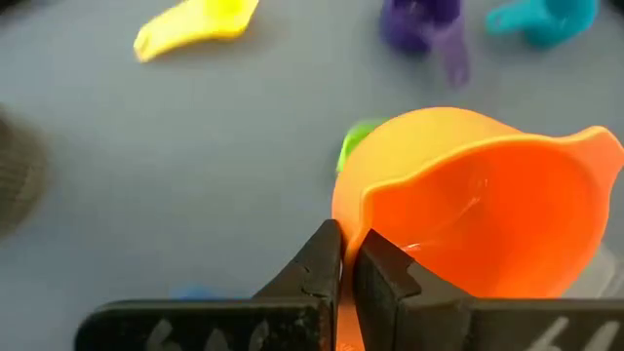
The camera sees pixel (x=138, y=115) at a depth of 32.3 cm.
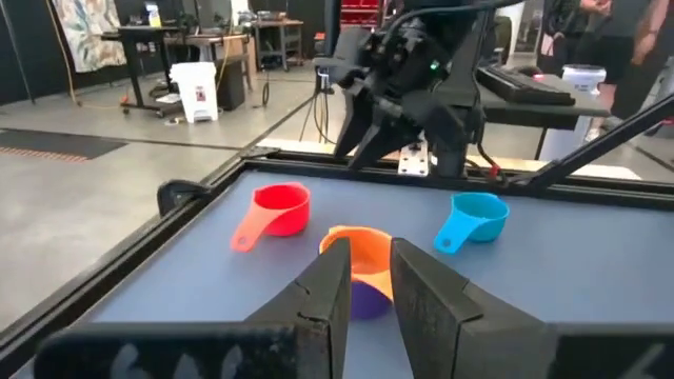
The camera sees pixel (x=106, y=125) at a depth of 363.2 cm.
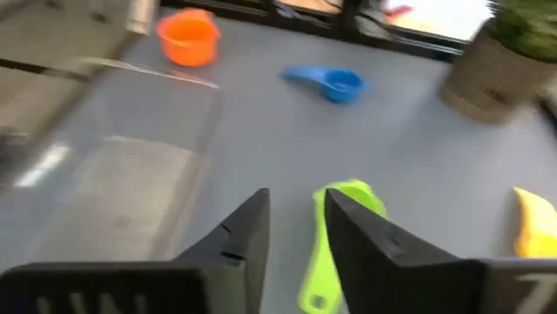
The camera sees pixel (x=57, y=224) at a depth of 26.6 cm.
